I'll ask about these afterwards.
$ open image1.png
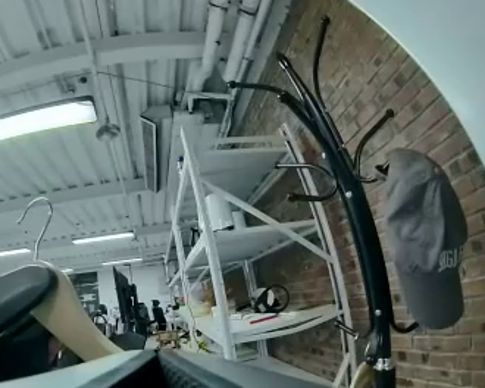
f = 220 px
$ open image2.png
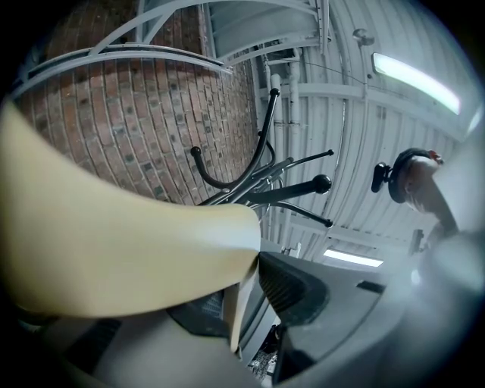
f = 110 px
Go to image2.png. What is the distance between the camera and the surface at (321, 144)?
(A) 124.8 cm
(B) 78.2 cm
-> (A) 124.8 cm
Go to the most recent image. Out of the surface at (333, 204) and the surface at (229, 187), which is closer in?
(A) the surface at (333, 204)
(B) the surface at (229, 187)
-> (B) the surface at (229, 187)
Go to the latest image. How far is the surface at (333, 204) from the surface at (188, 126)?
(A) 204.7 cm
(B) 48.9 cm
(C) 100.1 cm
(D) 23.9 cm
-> (A) 204.7 cm
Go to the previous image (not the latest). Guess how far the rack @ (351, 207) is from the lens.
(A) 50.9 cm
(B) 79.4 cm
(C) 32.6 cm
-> (A) 50.9 cm
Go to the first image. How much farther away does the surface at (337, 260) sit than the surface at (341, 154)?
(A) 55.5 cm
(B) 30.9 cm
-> (A) 55.5 cm
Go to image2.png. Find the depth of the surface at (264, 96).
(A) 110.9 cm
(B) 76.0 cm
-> (A) 110.9 cm
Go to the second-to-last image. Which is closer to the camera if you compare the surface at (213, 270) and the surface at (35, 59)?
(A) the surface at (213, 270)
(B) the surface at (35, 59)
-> (A) the surface at (213, 270)
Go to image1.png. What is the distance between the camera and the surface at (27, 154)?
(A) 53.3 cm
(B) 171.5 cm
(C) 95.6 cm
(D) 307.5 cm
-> (B) 171.5 cm
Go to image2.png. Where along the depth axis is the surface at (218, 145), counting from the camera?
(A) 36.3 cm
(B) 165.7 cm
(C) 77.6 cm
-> (C) 77.6 cm
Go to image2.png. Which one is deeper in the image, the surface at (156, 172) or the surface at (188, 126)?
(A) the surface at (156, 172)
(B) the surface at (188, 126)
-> (B) the surface at (188, 126)
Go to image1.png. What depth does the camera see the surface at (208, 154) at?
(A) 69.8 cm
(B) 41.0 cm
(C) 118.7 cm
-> (C) 118.7 cm
